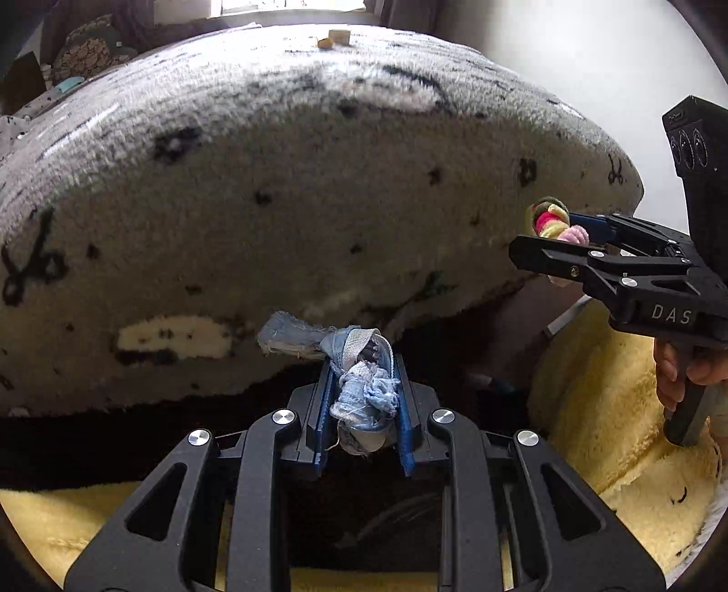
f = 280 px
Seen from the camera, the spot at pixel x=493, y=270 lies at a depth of 26.6 cm.
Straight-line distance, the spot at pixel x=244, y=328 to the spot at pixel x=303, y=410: 11.1 cm.
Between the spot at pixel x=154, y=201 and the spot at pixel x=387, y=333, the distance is 21.8 cm.
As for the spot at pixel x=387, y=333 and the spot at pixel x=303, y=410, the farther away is the spot at pixel x=387, y=333.
